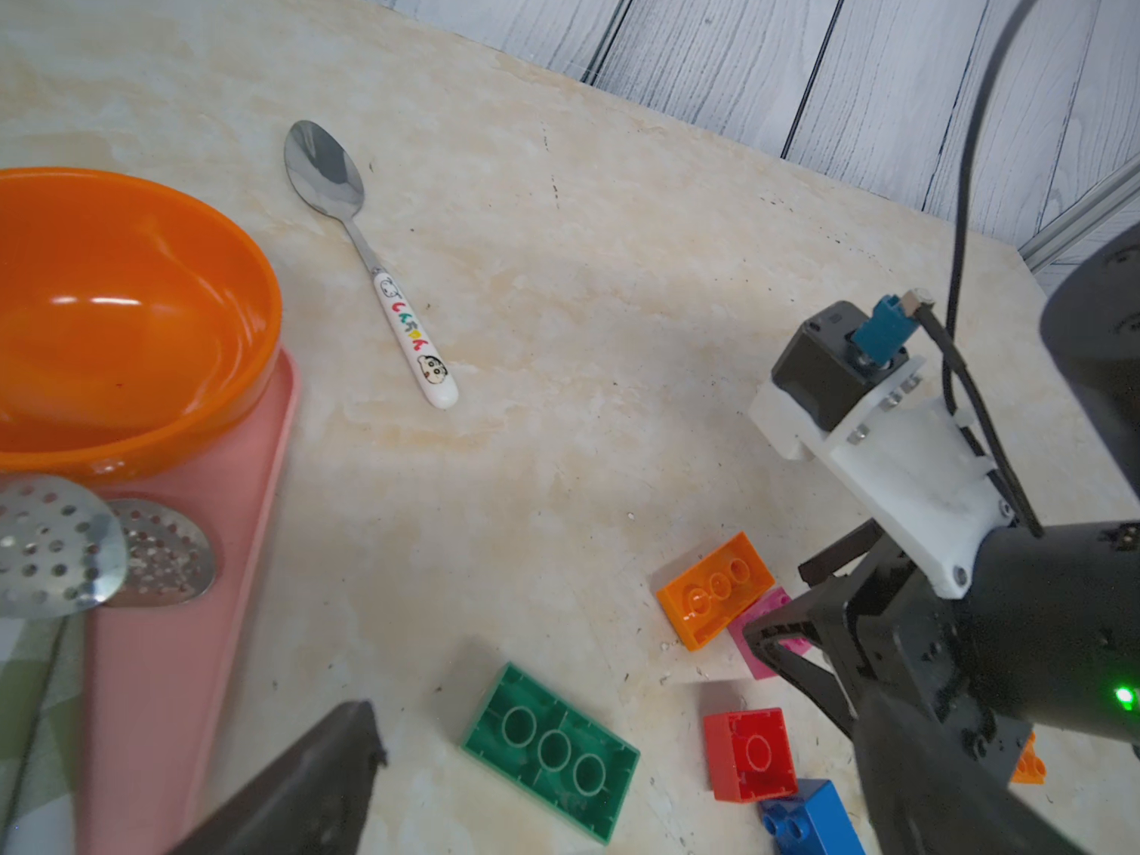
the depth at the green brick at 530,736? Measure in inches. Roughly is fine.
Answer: 8
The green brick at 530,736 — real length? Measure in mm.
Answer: 63
